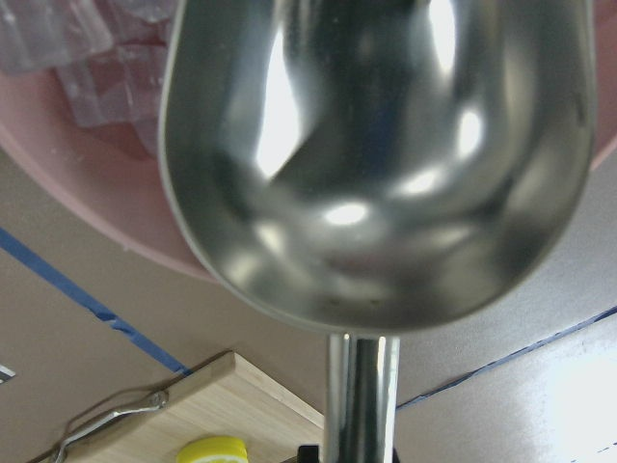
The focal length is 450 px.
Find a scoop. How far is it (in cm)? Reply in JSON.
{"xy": [376, 161], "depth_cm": 12.5}
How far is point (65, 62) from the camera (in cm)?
12.3
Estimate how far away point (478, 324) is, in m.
0.382
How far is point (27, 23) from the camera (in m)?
0.112
